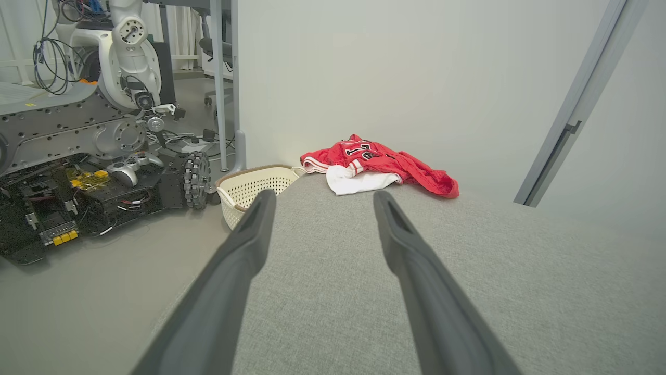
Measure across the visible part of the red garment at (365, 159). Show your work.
True size ≈ 26.2 cm
Opposite edges: (317, 151), (446, 174)
Size in the image = √((446 - 317)² + (174 - 151)²) = 131 px
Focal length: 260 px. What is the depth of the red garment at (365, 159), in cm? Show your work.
Distance = focal length × true size / size in the image = 260 × 26.2 / 131 = 52.0 cm
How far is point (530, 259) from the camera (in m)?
0.316
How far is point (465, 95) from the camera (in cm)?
68.8
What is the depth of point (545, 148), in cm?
66.6
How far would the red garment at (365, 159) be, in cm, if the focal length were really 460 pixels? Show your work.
Distance = focal length × true size / size in the image = 460 × 26.2 / 131 = 92.0 cm
